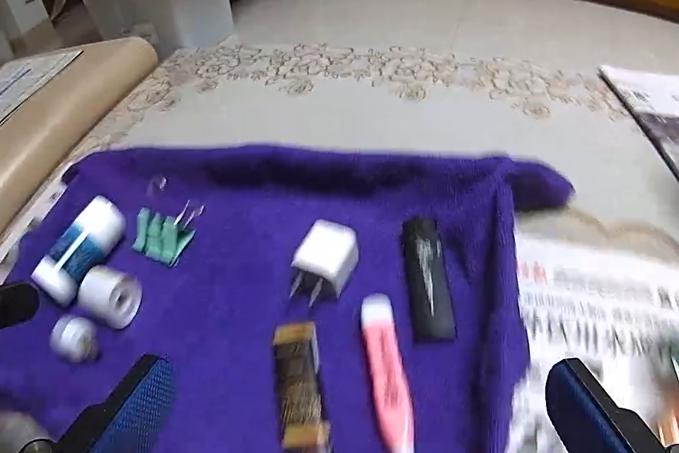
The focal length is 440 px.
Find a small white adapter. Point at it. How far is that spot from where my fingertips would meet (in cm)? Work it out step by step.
Where the fingertips would meet: pixel (364, 356), depth: about 12.9 cm
Small white adapter: pixel (327, 257), depth: about 23.0 cm
Ahead = object depth - fingertip depth = 23.0 - 12.9 = 10.1 cm
Right of the fingertips: about -1.8 cm
Down from the fingertips: about -2.5 cm
Distance = sqrt(ahead^2 + right^2 + down^2) = sqrt(10.1^2 + (-1.8)^2 + (-2.5)^2) = 10.6 cm
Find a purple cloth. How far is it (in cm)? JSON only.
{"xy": [225, 318], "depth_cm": 24.0}
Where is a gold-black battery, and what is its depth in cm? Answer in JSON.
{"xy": [302, 399], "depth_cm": 19.5}
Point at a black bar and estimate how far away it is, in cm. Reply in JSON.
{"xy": [429, 279], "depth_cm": 23.1}
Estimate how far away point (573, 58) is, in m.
1.221
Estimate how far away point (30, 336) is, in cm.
23.4
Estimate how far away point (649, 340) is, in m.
0.204
